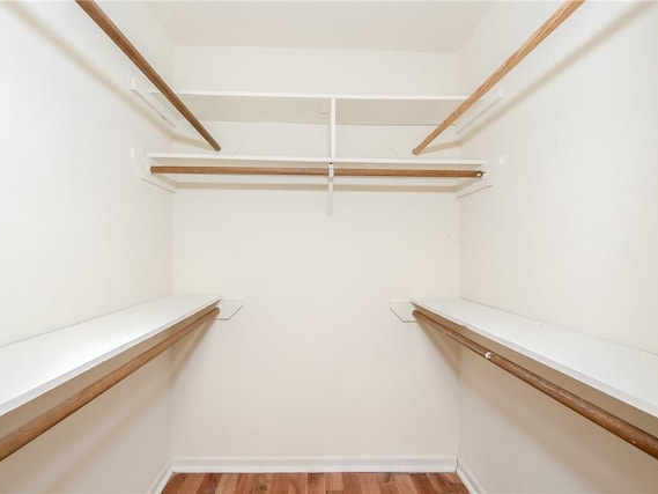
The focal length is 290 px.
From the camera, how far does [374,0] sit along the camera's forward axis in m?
1.45

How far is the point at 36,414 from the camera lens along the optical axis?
0.80m

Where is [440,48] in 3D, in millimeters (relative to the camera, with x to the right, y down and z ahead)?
(679, -1232, 1809)

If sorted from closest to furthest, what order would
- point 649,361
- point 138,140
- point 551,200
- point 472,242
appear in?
point 649,361 → point 551,200 → point 138,140 → point 472,242

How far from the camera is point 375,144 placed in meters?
1.85

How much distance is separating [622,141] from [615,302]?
18.5 inches

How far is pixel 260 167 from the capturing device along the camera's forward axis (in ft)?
5.21

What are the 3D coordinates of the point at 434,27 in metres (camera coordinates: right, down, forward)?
(0.58, -1.24, 1.64)

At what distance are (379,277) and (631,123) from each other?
1.24 metres

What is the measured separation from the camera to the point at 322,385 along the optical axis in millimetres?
1805

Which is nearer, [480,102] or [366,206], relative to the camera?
[480,102]

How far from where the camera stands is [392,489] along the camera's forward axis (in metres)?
1.66

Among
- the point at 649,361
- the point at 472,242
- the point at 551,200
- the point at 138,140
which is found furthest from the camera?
the point at 472,242

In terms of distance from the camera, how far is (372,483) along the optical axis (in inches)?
67.3

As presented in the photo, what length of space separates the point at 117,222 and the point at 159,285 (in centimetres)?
49

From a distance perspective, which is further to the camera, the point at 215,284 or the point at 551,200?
the point at 215,284

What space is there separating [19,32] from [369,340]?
196cm

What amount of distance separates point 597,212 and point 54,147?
68.7 inches

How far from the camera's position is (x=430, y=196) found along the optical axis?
1.85 metres

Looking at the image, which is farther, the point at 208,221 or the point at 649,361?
the point at 208,221

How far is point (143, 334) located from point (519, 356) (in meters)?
1.48

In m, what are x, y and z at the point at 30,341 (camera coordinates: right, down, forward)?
(-0.84, 0.27, 0.76)

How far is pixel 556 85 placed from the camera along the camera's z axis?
1.09 metres
